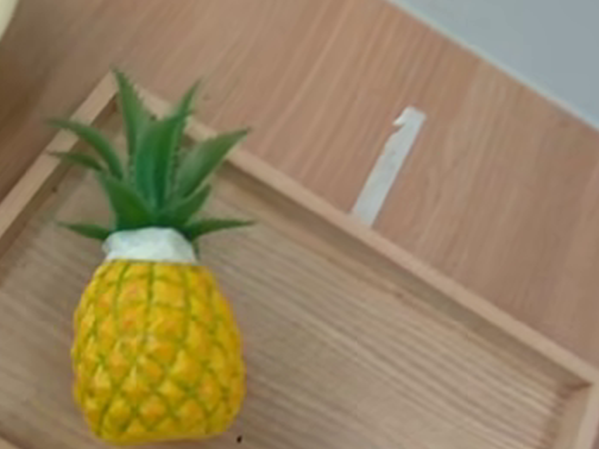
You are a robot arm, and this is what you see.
Looking through the camera, the pineapple at (156,342) is about 0.21 m away.
Measured from the camera, the spot at (556,164) is 0.38 m away.
Measured point to point, the spot at (504,266) and the pineapple at (156,342) are 0.20 m apart.
